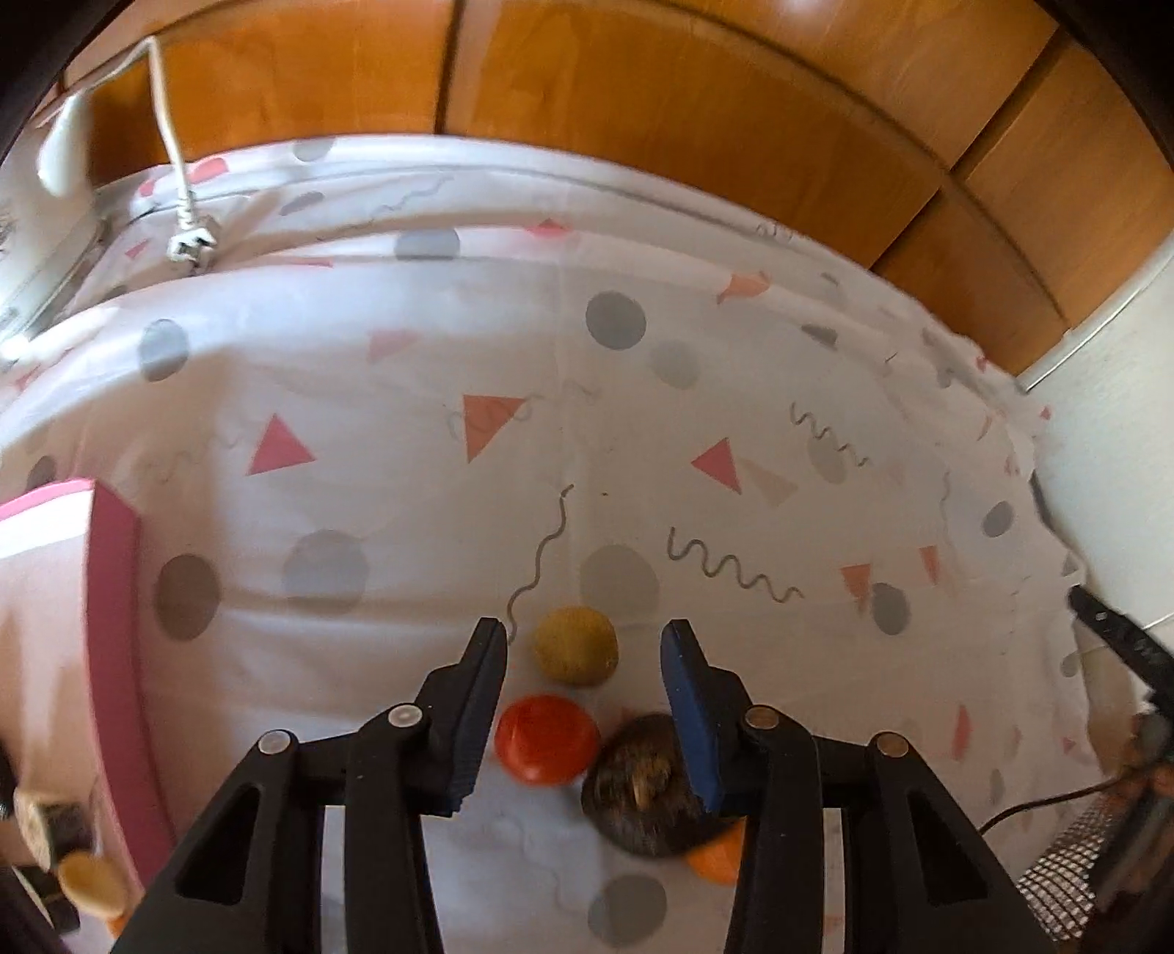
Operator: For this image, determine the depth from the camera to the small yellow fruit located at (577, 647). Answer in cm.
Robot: 12.5 cm
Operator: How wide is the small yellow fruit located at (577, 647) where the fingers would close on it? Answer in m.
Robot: 0.025 m
